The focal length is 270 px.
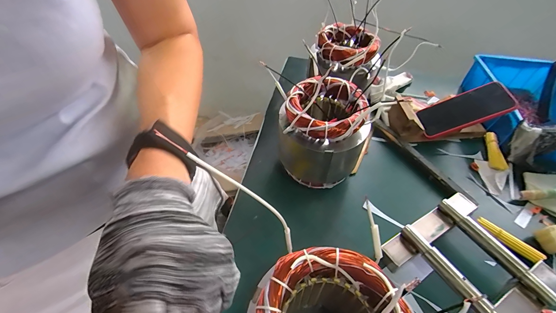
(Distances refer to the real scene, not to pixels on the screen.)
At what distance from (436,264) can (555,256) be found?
0.22 metres

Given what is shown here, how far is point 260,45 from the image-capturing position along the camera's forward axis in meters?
1.30

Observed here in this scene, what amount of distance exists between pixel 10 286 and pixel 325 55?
1.878ft

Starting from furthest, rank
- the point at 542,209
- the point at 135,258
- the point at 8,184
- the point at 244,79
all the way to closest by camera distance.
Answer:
1. the point at 244,79
2. the point at 542,209
3. the point at 8,184
4. the point at 135,258

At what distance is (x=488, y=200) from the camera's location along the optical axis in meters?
0.52

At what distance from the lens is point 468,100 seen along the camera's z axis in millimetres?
576

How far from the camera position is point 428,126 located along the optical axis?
1.873 feet

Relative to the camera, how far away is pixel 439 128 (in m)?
0.56

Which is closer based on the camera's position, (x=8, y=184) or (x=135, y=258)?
(x=135, y=258)

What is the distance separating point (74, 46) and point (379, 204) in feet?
1.56

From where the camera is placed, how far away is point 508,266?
0.40 meters

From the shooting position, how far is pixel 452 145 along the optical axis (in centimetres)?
60.5

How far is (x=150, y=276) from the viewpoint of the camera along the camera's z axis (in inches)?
5.50

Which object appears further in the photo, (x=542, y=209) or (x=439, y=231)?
(x=542, y=209)

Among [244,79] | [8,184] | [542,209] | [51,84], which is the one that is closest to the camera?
[51,84]

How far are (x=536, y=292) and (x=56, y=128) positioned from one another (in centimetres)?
60.2

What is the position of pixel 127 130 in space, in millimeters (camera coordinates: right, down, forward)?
(-161, -28, 288)

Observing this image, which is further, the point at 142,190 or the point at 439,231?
the point at 439,231

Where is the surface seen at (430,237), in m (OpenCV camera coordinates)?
(0.242, 0.128, 0.428)

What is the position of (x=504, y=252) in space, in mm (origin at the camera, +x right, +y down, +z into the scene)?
(333, 142, 398)

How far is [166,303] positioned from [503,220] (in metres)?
0.58

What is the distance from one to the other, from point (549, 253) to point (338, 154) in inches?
15.10

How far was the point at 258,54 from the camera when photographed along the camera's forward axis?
1.32 metres
